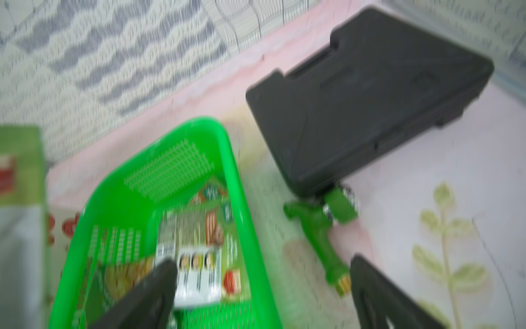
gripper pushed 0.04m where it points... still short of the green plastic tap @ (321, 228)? yes
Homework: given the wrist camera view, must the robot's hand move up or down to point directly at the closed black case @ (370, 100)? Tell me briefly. It's up.
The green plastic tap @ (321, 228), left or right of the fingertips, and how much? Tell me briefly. Probably 0.069m right.
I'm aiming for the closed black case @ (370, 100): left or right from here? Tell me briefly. Right.
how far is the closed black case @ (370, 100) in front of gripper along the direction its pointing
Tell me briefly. 0.153m ahead.
